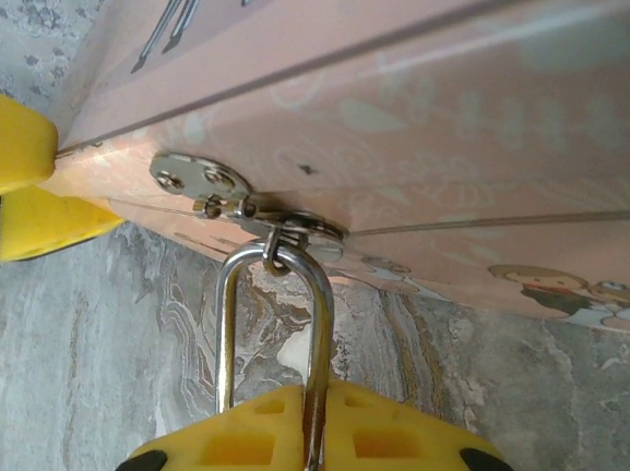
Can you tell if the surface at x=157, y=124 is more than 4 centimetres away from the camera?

Yes.

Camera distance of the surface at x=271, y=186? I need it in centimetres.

6.4

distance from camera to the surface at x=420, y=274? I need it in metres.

0.088

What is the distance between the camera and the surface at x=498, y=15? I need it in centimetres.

2.8

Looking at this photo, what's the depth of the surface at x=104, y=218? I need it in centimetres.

17.7

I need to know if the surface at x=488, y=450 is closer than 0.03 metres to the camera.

No.

